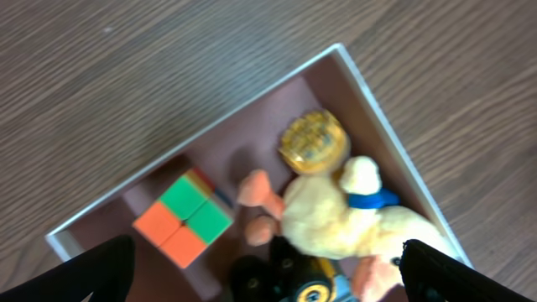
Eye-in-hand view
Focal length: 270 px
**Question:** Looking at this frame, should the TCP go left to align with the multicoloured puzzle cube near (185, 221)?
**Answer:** Yes

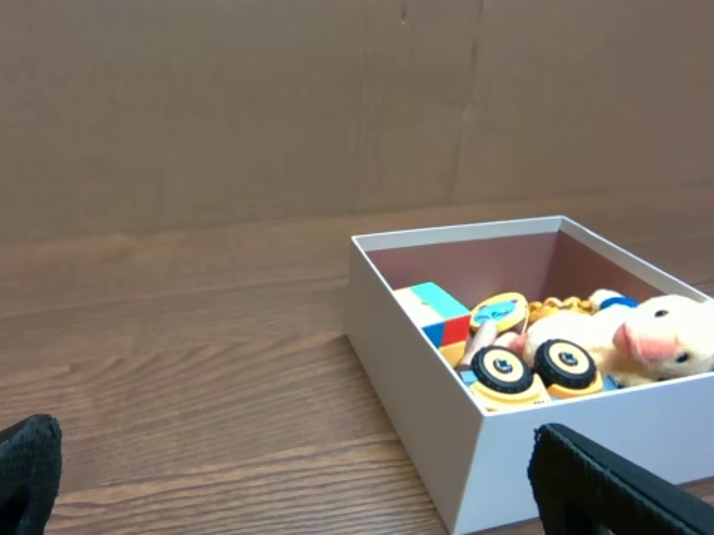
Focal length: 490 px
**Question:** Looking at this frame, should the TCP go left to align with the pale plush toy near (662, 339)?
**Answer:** No

